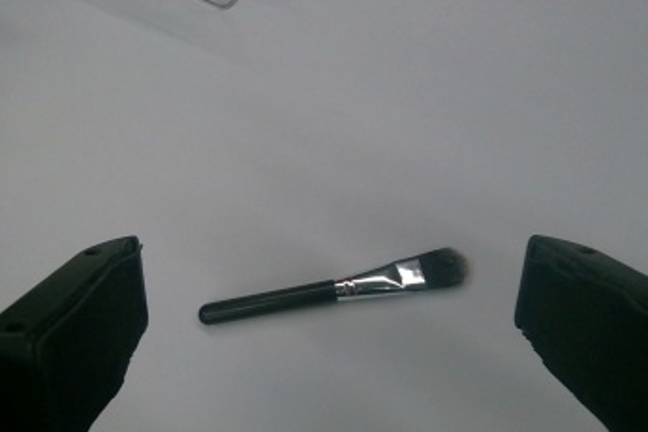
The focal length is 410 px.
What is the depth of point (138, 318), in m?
0.085
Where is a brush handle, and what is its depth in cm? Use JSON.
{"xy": [310, 295], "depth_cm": 21.3}
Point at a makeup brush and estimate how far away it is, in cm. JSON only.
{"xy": [434, 269], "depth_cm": 20.9}
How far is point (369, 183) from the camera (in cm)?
23.9
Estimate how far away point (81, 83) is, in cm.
30.0
